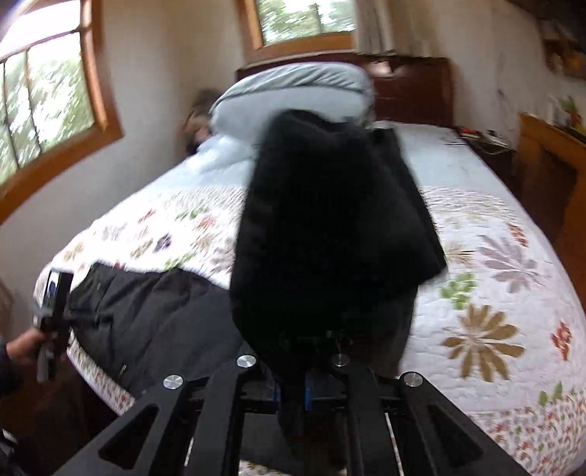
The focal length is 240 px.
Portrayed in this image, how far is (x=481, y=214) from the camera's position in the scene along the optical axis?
47.1cm

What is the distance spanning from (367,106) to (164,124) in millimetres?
2089

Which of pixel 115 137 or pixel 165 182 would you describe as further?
pixel 115 137

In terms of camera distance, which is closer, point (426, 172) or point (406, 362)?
point (406, 362)

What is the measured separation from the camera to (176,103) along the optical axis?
2.066 meters

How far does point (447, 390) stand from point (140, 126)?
2.522 m

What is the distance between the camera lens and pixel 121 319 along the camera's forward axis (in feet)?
1.114

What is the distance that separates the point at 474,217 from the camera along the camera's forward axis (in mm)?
468

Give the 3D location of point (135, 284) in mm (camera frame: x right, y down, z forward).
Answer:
(-320, 89, 404)

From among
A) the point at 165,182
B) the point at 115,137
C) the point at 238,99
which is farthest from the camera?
the point at 115,137

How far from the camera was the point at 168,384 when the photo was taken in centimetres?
6.3

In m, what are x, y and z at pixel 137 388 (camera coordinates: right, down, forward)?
(-0.243, 0.229, 0.257)

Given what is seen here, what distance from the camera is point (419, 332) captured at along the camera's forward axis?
282 millimetres

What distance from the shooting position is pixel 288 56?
1.697 meters

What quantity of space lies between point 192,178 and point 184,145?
1639 mm

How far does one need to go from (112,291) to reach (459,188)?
97.0cm

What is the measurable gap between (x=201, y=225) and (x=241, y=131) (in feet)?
1.848

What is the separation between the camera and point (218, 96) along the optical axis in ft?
7.219

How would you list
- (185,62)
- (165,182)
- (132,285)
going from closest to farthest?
(132,285)
(165,182)
(185,62)

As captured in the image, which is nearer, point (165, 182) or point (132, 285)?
point (132, 285)

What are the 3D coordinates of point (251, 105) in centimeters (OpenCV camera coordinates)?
(-17.8, -58.9, 92.8)

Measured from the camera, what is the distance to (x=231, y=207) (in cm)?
75.1
